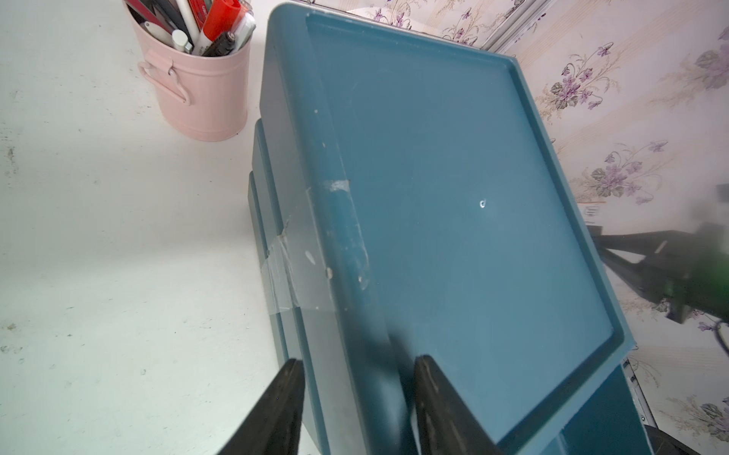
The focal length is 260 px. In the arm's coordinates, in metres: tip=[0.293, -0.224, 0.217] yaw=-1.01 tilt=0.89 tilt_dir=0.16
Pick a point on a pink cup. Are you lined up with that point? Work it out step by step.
Pink cup: at (201, 86)
Where the gripper would land if lowered vertically: (360, 368)
Error right in the image ≈ -0.097 m
Error up in the image ≈ 0.201 m
Image right, in the arm's axes = (cos(yaw), sin(yaw)) = (cos(-1.01), sin(-1.01)) = (0.532, -0.847)
Image up, in the arm's axes = (-sin(yaw), cos(yaw)) = (0.847, 0.532)
Move = error right · image right + error up · image up = -0.097 · (0.532, -0.847) + 0.201 · (0.847, 0.532) = (0.119, 0.189) m
New position = tip + move = (0.293, -0.224) + (0.119, 0.189) = (0.412, -0.035) m
Distance to move = √(0.119² + 0.189²) = 0.223 m
Lined up (within 0.02 m)? 0.223 ≥ 0.02, so no
